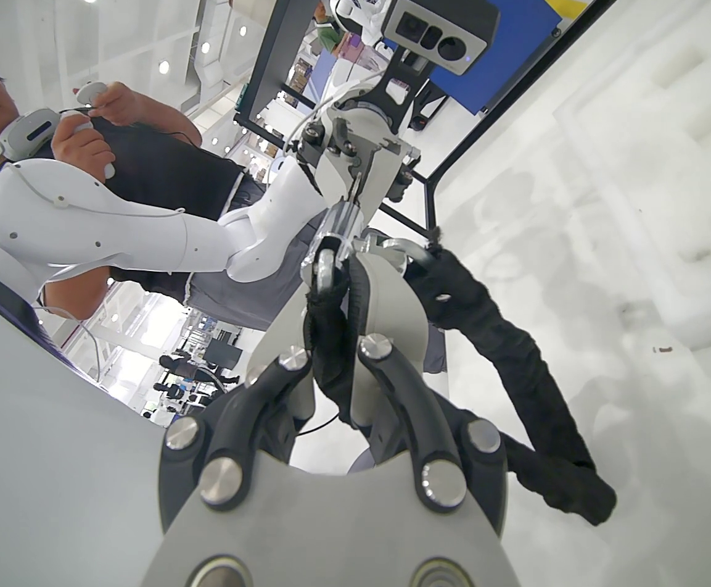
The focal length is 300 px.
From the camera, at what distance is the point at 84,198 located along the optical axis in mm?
283

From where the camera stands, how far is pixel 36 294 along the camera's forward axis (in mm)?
267

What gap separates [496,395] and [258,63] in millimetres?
804

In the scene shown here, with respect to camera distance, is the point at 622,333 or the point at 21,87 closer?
the point at 622,333

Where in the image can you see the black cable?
(515, 359)

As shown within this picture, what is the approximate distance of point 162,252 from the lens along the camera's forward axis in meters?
0.35

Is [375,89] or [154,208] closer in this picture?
[375,89]

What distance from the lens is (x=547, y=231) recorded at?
35.1cm

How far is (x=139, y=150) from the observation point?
55.8 cm

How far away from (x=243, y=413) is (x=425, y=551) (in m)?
0.05

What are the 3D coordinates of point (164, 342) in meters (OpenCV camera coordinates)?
(-2.725, 0.718, 4.048)

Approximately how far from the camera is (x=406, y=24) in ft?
0.57

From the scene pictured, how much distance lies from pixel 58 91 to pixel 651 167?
5.50 m

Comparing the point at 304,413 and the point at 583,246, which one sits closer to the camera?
the point at 304,413

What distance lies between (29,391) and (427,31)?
1.228 ft

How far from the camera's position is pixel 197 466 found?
0.209ft

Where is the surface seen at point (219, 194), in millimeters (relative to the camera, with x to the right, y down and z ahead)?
(-309, -217, 638)

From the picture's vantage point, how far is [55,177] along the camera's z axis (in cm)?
26.6
